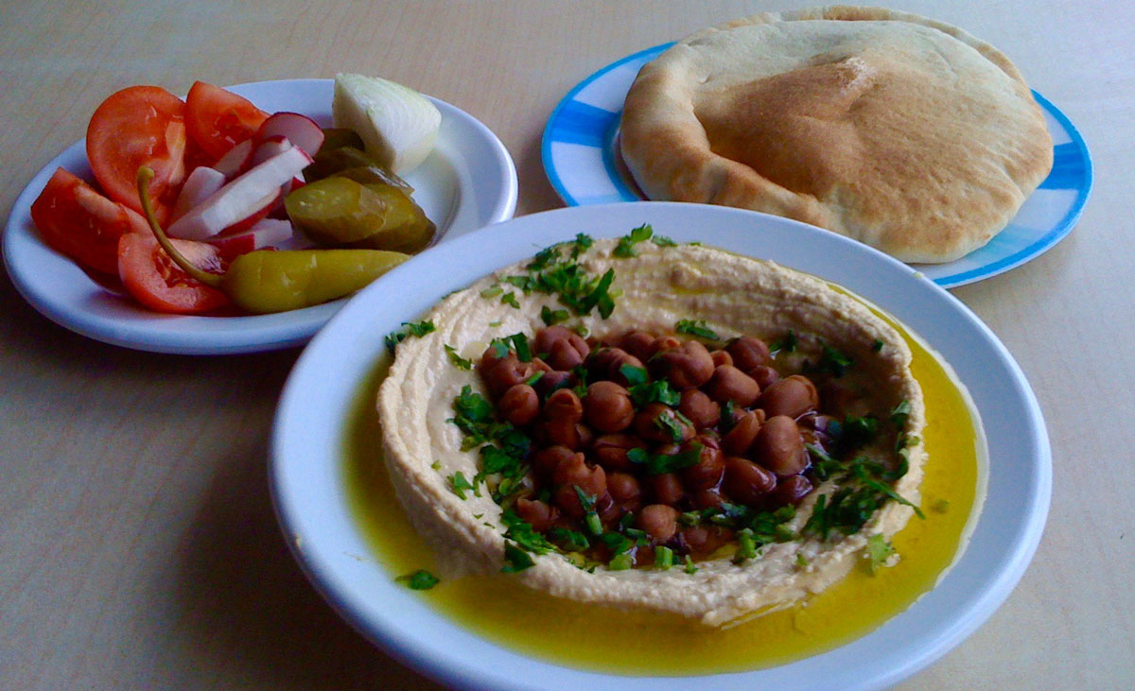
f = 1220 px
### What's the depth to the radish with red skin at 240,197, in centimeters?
About 39.6 cm.

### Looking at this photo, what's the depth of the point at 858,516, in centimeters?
It's roughly 28.3 cm from the lens.

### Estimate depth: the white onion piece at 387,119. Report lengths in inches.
17.0 in, roughly.

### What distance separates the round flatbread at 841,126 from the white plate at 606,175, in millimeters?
The distance is about 83 mm.

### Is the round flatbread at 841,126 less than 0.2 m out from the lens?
no

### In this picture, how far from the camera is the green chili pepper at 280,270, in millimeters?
The depth is 365 mm.

